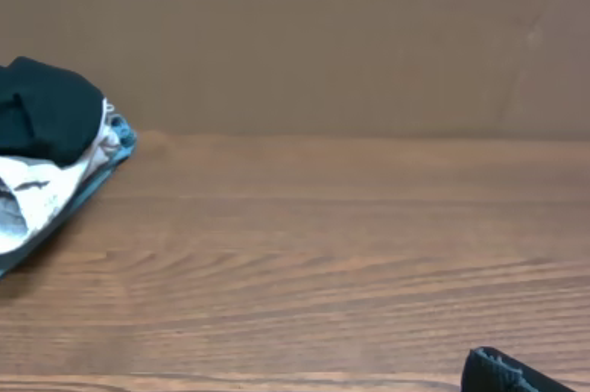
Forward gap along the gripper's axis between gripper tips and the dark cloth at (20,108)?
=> around 11.9 in
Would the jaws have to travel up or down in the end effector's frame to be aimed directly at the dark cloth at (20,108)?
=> down
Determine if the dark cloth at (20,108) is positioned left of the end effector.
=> yes
